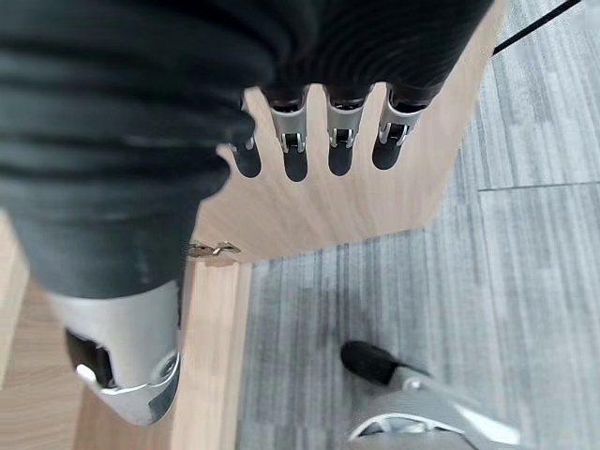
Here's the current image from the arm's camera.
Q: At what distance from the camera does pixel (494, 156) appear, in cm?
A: around 65.6 cm
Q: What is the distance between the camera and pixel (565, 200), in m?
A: around 0.595 m
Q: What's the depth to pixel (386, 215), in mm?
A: around 558 mm
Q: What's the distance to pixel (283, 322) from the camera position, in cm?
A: around 67.4 cm
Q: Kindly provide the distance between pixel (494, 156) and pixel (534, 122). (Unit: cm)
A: around 11.7 cm
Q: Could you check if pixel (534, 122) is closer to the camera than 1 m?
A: yes
